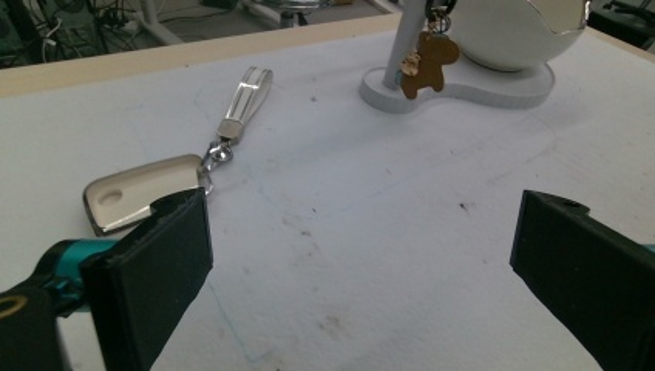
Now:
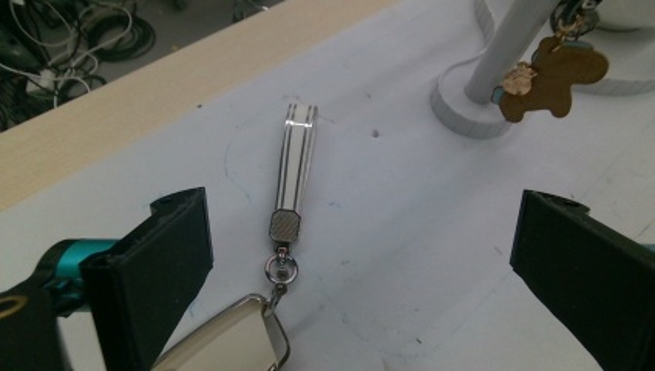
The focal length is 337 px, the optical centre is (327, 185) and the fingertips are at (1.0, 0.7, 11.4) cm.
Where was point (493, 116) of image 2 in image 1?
[399, 96]
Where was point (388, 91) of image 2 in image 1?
[329, 80]
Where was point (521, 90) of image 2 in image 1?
[412, 71]
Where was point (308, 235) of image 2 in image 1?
[246, 142]
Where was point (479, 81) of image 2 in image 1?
[389, 70]
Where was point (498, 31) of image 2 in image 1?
[396, 32]
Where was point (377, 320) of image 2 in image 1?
[286, 195]
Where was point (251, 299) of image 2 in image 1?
[192, 155]
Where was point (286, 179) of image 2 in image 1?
[237, 104]
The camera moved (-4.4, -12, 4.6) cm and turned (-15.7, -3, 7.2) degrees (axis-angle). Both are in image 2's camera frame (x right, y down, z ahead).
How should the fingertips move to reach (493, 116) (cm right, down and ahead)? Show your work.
In image 1: (399, 96)
Lens distortion: small
Without the rotation = (399, 96) rotated by (15.7, 3, -7.2) degrees = (408, -27)
Shift in y = -27 - 116 = -143 px
Pixels from centre = -27 - 185 = -212 px
Depth = (focal length × move down - pixels from centre × move ahead) / shift = (337 × (-12) - (-212) × 4.6) / (-143) = (-4044 - (-975.2)) / (-143) = -3068.8 / (-143) = 21.5 cm
Right of the camera = (x - centre x) × depth / focal length = (493 - 327) × 21.5 / 337 = 10.6 cm
Down from the camera = (y - centre y) × depth / focal length = (116 - 185) × 21.5 / 337 = -4.4 cm
From the fingertips = (right, down, depth) - fingertips = (10.6, -4.4, 21.5) - (1.0, 0.7, 11.4) = (9.6, -5.1, 10.1) cm
Between the fingers? no
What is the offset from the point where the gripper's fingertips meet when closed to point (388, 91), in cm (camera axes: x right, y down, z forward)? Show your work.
In image 1: (329, 80)
Lens distortion: small
Without the rotation = (329, 80) rotated by (15.7, 3, -7.2) degrees = (327, -34)
Shift in y = -34 - 91 = -125 px
Pixels from centre = -34 - 185 = -219 px
Depth = (focal length × move down - pixels from centre × move ahead) / shift = (337 × (-12) - (-219) × 4.6) / (-125) = (-4044 - (-1007.4)) / (-125) = -3036.6 / (-125) = 24.3 cm
Right of the camera = (x - centre x) × depth / focal length = (388 - 327) × 24.3 / 337 = 4.4 cm
Down from the camera = (y - centre y) × depth / focal length = (91 - 185) × 24.3 / 337 = -6.8 cm
From the fingertips = (right, down, depth) - fingertips = (4.4, -6.8, 24.3) - (1.0, 0.7, 11.4) = (3.4, -7.5, 12.9) cm
Between the fingers? no
